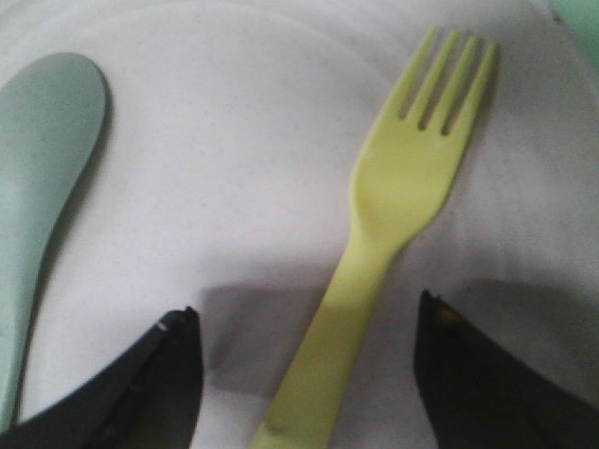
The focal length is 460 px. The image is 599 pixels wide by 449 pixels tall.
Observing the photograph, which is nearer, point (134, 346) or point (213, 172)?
point (134, 346)

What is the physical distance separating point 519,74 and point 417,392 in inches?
3.46

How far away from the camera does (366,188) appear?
12.5cm

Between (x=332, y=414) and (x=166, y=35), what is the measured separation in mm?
117

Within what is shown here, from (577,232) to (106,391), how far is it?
0.351 feet

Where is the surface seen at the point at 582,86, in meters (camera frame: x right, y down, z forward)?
(0.071, -0.034, 0.117)

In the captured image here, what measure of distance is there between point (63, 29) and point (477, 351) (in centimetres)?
14.1

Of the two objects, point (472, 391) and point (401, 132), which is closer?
point (472, 391)

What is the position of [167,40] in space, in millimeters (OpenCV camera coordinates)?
(-40, -55, 139)

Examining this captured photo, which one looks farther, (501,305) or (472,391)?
(501,305)

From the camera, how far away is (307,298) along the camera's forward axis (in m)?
0.13

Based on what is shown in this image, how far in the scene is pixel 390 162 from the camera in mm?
125

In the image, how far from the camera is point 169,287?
141 mm

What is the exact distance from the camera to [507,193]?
122 mm

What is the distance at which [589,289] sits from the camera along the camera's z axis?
0.11 meters

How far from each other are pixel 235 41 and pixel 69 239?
0.08 m

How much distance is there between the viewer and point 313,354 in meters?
0.12

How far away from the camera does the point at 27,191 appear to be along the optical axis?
0.13m

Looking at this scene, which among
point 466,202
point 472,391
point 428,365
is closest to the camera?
point 472,391

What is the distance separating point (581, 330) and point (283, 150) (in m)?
0.09

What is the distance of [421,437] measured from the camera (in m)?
0.12

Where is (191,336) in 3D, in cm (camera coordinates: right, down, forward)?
(-2.5, 2.6, 10.8)

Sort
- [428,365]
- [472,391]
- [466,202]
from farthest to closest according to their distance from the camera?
[466,202]
[428,365]
[472,391]
